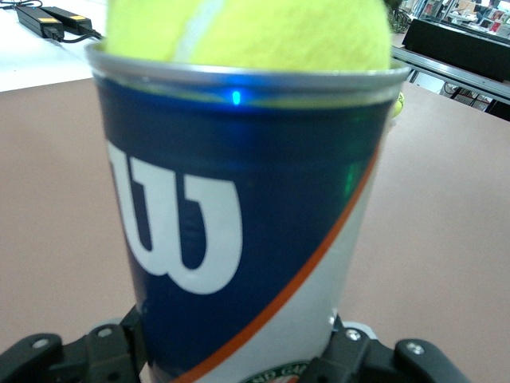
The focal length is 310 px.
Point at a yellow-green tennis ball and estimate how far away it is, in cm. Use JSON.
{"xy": [280, 35], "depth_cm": 6.2}
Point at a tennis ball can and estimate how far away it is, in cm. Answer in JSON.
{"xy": [243, 167], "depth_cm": 6.8}
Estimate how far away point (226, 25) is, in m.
0.061
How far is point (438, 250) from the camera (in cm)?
36.6
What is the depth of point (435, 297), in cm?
30.6
